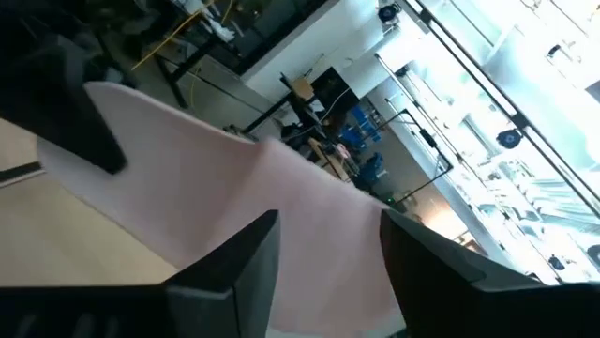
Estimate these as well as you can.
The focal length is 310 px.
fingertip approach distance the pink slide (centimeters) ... 7.5
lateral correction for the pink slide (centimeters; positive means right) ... -7.3
